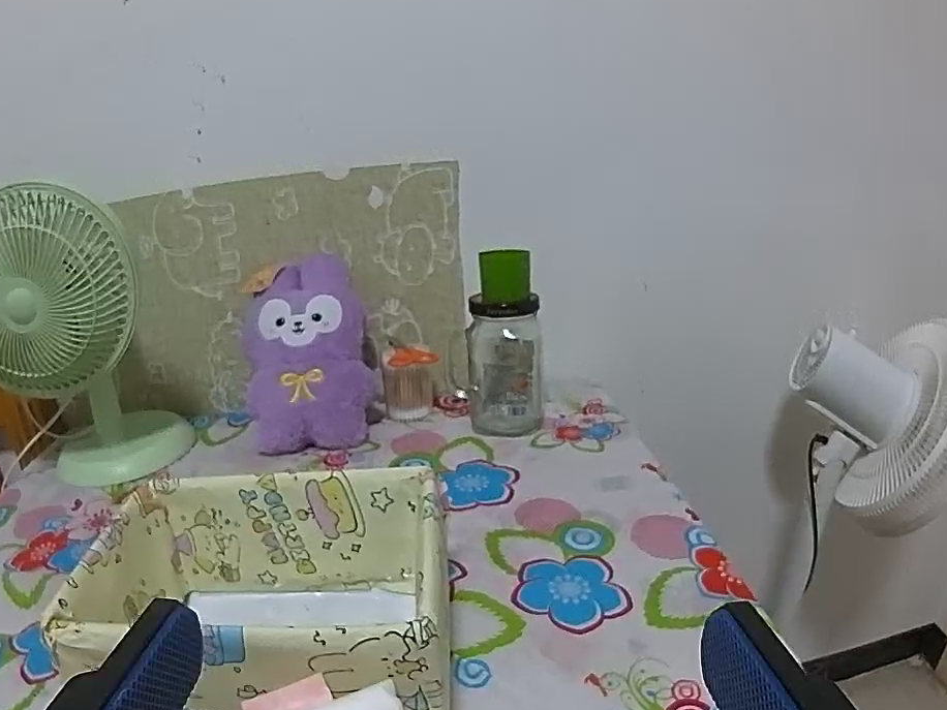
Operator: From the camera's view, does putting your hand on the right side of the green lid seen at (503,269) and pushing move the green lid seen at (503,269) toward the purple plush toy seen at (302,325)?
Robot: yes
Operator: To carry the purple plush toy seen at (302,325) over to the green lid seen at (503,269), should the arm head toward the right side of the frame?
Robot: yes
